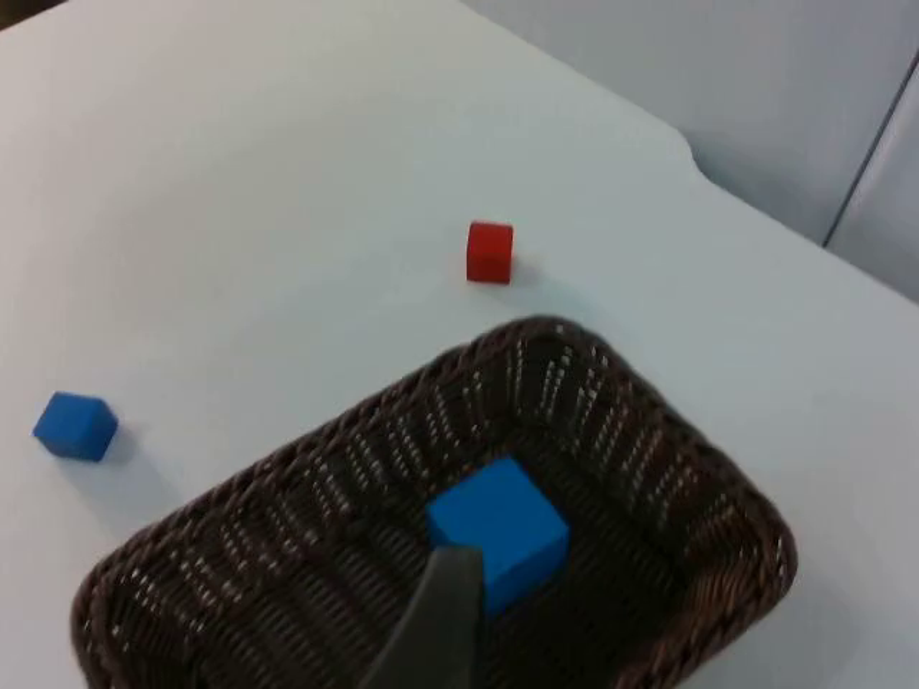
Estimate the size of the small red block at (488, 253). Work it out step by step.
True size: about 3.8 cm
Opposite edges: (487, 282), (491, 223)
Size in the image = sqrt((491 - 487)^2 + (282 - 223)^2) = 59 px
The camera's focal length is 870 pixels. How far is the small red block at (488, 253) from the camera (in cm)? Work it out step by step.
Distance = focal length * true size / size in the image = 870 * 3.8 / 59 = 56.0 cm
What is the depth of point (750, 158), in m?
0.64
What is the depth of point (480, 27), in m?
0.74
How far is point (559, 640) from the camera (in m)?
0.43
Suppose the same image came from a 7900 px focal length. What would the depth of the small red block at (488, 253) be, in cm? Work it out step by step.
Distance = focal length * true size / size in the image = 7900 * 3.8 / 59 = 508.8 cm
